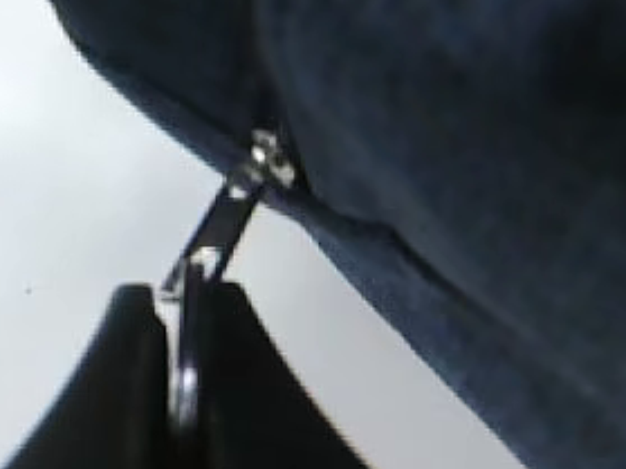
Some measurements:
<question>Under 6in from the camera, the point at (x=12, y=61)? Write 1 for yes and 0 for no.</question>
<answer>0</answer>
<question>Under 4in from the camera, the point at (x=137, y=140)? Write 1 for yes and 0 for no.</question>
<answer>0</answer>
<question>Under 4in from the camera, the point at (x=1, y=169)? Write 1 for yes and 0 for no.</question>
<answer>0</answer>
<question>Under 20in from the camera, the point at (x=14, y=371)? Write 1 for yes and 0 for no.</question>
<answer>1</answer>
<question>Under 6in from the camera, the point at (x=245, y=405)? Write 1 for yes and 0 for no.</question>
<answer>1</answer>
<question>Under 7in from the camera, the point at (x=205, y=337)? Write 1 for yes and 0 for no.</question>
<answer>1</answer>
